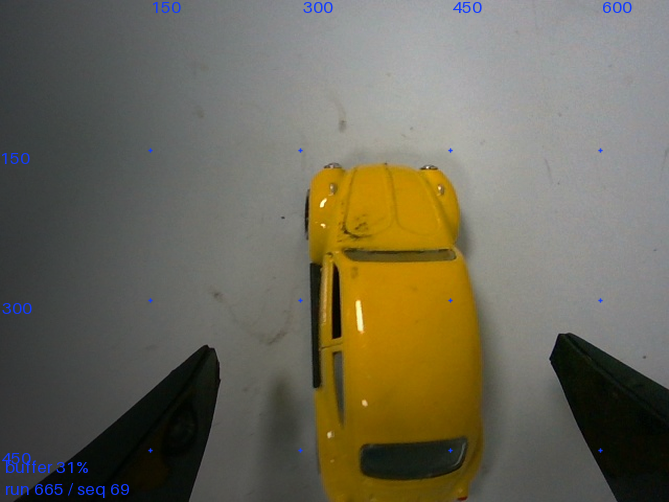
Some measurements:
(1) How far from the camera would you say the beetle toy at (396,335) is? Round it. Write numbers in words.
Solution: Nine centimetres
